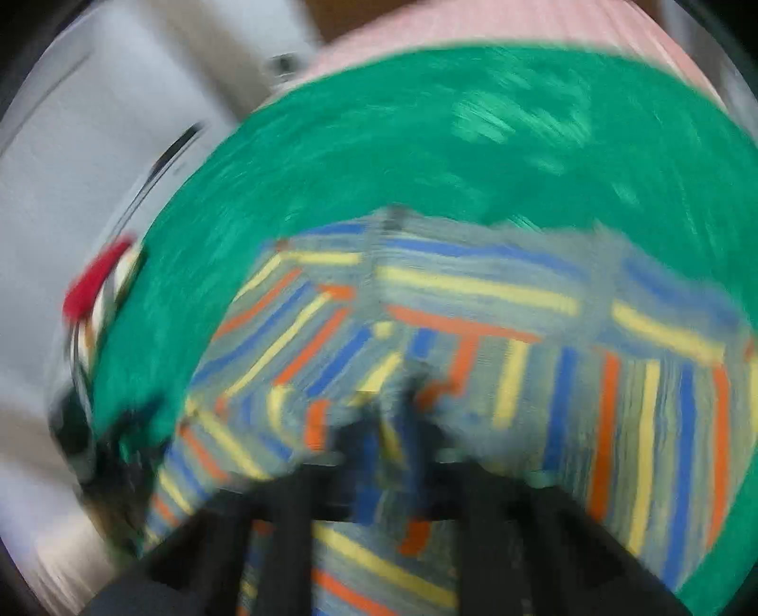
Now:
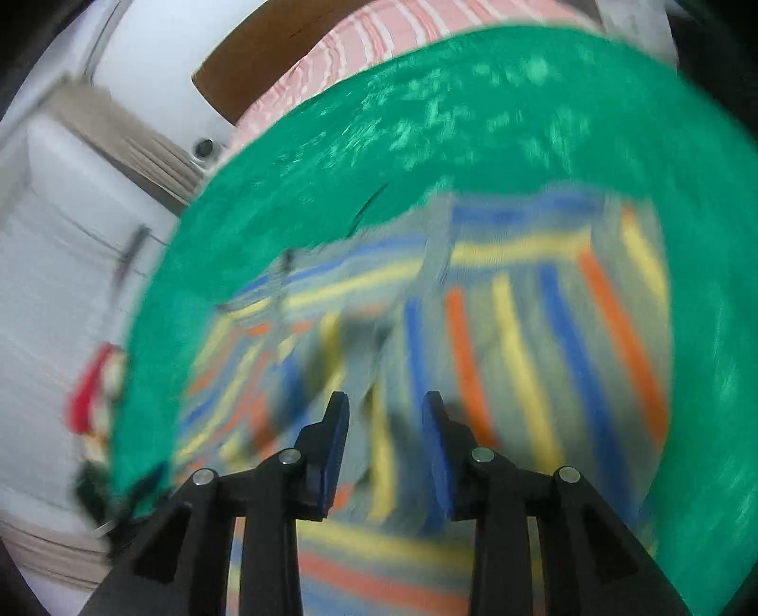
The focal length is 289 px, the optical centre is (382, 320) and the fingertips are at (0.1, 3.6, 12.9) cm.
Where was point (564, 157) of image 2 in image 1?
[712, 249]
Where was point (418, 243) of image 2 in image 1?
[580, 278]
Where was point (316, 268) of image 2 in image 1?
[436, 245]
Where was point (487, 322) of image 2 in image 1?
[635, 402]
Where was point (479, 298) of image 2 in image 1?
[634, 374]
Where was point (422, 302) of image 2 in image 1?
[580, 354]
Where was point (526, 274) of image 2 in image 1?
[673, 366]
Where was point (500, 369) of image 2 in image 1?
[631, 453]
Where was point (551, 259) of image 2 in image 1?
[692, 360]
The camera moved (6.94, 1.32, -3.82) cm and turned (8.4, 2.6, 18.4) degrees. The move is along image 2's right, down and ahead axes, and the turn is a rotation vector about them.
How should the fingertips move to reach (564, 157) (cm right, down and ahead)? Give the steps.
In image 1: (712, 249)
Lens distortion: too large to triangulate
Depth ≈ 15.5 cm
Right of the camera ≈ 13.4 cm
Down from the camera ≈ -12.0 cm
Offset = (right, down, depth) - fingertips = (13.4, -12.0, 15.5) - (0.1, 3.6, 12.9) = (13.3, -15.6, 2.6) cm
Would closing now pinch that exact spot? no
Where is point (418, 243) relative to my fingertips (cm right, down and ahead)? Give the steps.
In image 1: (580, 278)
Lens distortion: too large to triangulate
Depth ≈ 18.8 cm
Right of the camera ≈ 2.4 cm
Down from the camera ≈ -5.2 cm
Offset = (right, down, depth) - fingertips = (2.4, -5.2, 18.8) - (0.1, 3.6, 12.9) = (2.3, -8.8, 5.9) cm
Would closing now pinch that exact spot? no
